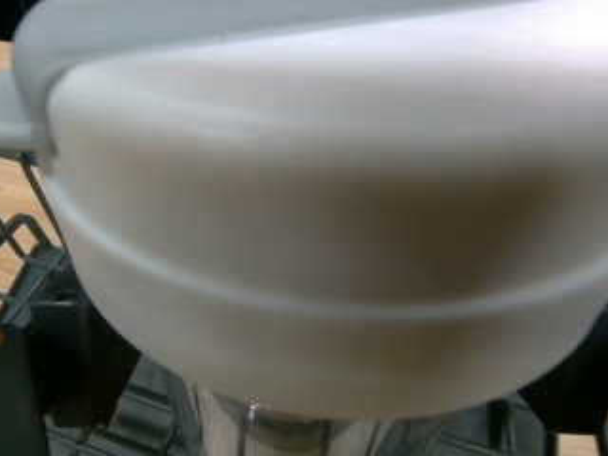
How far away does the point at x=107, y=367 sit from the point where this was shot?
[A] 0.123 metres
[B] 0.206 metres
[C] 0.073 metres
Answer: [C]
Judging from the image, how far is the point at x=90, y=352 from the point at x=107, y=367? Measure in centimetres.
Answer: 0.7 centimetres.
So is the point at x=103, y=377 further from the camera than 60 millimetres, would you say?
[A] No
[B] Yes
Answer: [B]
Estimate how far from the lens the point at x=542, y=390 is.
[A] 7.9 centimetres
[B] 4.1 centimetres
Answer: [A]
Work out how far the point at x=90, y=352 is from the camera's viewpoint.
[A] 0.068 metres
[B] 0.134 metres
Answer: [A]
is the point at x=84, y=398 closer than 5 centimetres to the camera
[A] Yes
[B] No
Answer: [B]
